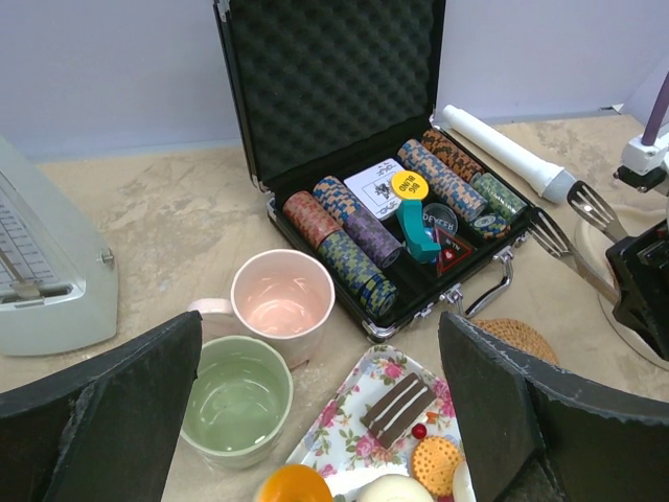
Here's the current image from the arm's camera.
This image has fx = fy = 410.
Is the statement 'the pink cup at (282, 292) is to the right of the gripper, as the camera sees it' true or false?
=> false
Which direction, right or left, in the image should the green cup at (240, 402) be carried to place it onto the white metronome?
=> left
If the white metronome were nudged toward the picture's centre line, which way would it travel, right or left?
=> right
